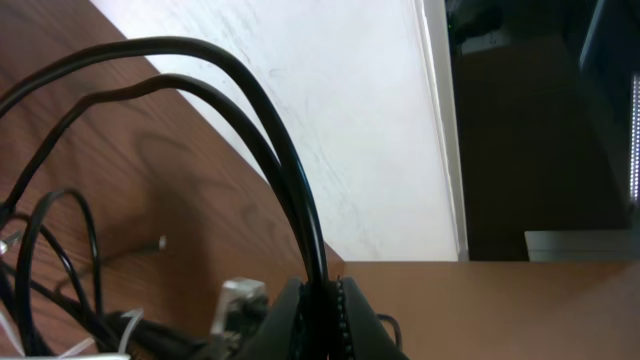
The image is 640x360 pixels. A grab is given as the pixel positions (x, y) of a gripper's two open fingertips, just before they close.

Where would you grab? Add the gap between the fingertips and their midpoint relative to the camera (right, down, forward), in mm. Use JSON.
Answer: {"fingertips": [[22, 184], [60, 219]], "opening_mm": 46, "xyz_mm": [-272, 21, 313]}

